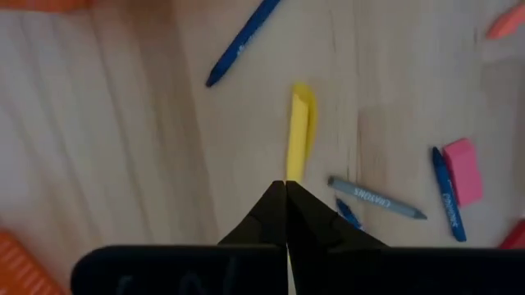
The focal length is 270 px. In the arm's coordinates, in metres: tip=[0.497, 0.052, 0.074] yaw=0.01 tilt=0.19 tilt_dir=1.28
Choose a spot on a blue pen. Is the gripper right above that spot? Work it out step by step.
Blue pen: pixel (242, 45)
Where the gripper would land: (273, 158)
Gap right in the image: about -0.020 m
Gap up in the image: about 0.073 m
Image right, in the arm's axes = (cos(yaw), sin(yaw)) = (cos(0.01), sin(0.01)) = (1.000, 0.010)
Image up, in the arm's axes = (-sin(yaw), cos(yaw)) = (-0.010, 1.000)
Move = gap right * image right + gap up * image up = -0.020 * (1.000, 0.010) + 0.073 * (-0.010, 1.000) = (-0.021, 0.073) m
Target = tip + move = (0.497, 0.052) + (-0.021, 0.073) = (0.476, 0.125) m
Length of the move = sqrt((-0.021)^2 + 0.073^2) = 0.076 m
Lined up (within 0.02 m)? 0.076 >= 0.02, so no
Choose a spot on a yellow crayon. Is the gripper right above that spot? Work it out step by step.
Yellow crayon: pixel (299, 130)
Where the gripper would land: (273, 158)
Gap right in the image: about 0.017 m
Gap up in the image: about 0.020 m
Image right, in the arm's axes = (cos(yaw), sin(yaw)) = (cos(0.01), sin(0.01)) = (1.000, 0.010)
Image up, in the arm's axes = (-sin(yaw), cos(yaw)) = (-0.010, 1.000)
Move = gap right * image right + gap up * image up = 0.017 * (1.000, 0.010) + 0.020 * (-0.010, 1.000) = (0.017, 0.020) m
Target = tip + move = (0.497, 0.052) + (0.017, 0.020) = (0.514, 0.072) m
Length of the move = sqrt(0.017^2 + 0.020^2) = 0.026 m
Lined up (within 0.02 m)? 0.026 >= 0.02, so no
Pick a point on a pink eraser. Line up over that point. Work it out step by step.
Pink eraser: pixel (463, 170)
Where the gripper would land: (273, 158)
Gap right in the image: about 0.146 m
Gap up in the image: about -0.013 m
Image right, in the arm's axes = (cos(yaw), sin(yaw)) = (cos(0.01), sin(0.01)) = (1.000, 0.010)
Image up, in the arm's axes = (-sin(yaw), cos(yaw)) = (-0.010, 1.000)
Move = gap right * image right + gap up * image up = 0.146 * (1.000, 0.010) + (-0.013) * (-0.010, 1.000) = (0.146, -0.012) m
Target = tip + move = (0.497, 0.052) + (0.146, -0.012) = (0.643, 0.040) m
Length of the move = sqrt(0.146^2 + (-0.012)^2) = 0.146 m
Already lined up (within 0.02 m)? 0.146 >= 0.02, so no
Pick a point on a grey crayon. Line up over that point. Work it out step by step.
Grey crayon: pixel (377, 197)
Where the gripper would land: (273, 158)
Gap right in the image: about 0.078 m
Gap up in the image: about -0.032 m
Image right, in the arm's axes = (cos(yaw), sin(yaw)) = (cos(0.01), sin(0.01)) = (1.000, 0.010)
Image up, in the arm's axes = (-sin(yaw), cos(yaw)) = (-0.010, 1.000)
Move = gap right * image right + gap up * image up = 0.078 * (1.000, 0.010) + (-0.032) * (-0.010, 1.000) = (0.078, -0.031) m
Target = tip + move = (0.497, 0.052) + (0.078, -0.031) = (0.575, 0.021) m
Length of the move = sqrt(0.078^2 + (-0.031)^2) = 0.084 m
Already lined up (within 0.02 m)? 0.084 >= 0.02, so no
